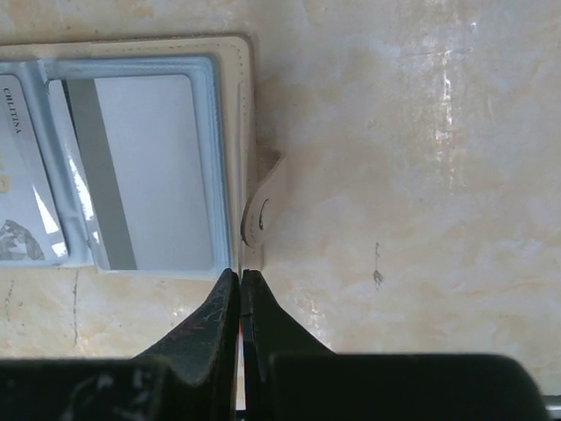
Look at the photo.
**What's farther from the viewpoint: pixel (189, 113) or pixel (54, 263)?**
pixel (54, 263)

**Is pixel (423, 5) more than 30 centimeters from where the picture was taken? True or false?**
false

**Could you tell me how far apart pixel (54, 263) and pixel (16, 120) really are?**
7.1 centimeters

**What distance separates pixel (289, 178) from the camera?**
17.8 centimeters

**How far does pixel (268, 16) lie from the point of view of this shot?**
15.0 centimeters

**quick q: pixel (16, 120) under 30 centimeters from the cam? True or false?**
true

